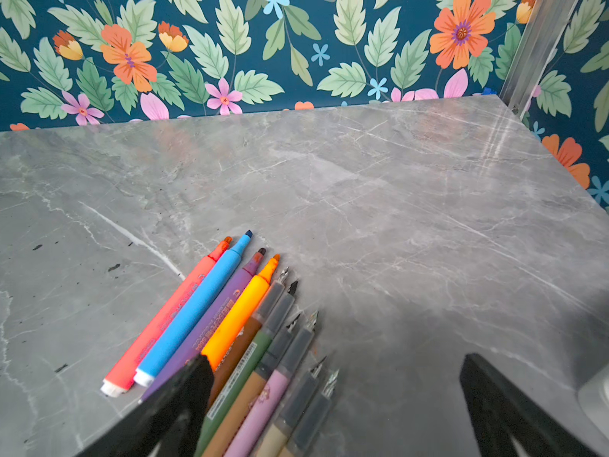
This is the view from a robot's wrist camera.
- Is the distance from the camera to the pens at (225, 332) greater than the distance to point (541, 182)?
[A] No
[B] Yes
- [A] No
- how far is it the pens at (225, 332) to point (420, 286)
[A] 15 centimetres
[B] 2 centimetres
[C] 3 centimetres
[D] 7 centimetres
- [A] 15 centimetres
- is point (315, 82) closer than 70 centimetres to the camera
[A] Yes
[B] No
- [A] Yes
